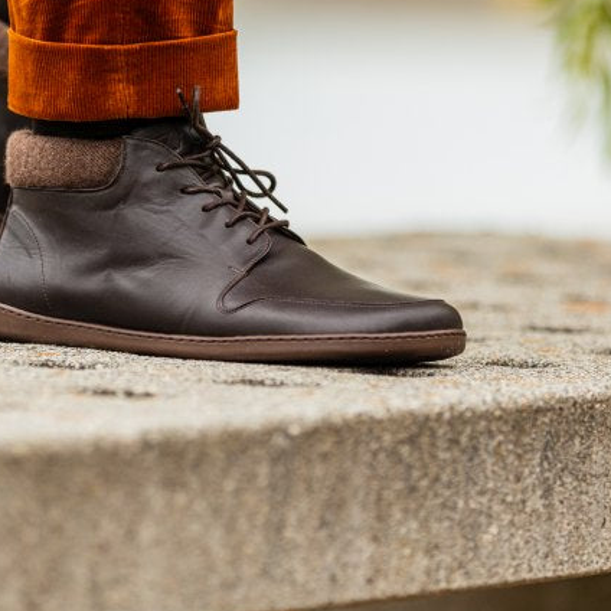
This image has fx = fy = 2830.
### I need the length of the rolled trouser cuff at pixel column 120, row 77. Reply in plain English.
I make the rolled trouser cuff at pixel column 120, row 77 about 0.14 m.

### What does the brown leather ankle boot at pixel column 180, row 260 measure lengthwise? Reply in plain English.
Approximately 0.28 m.

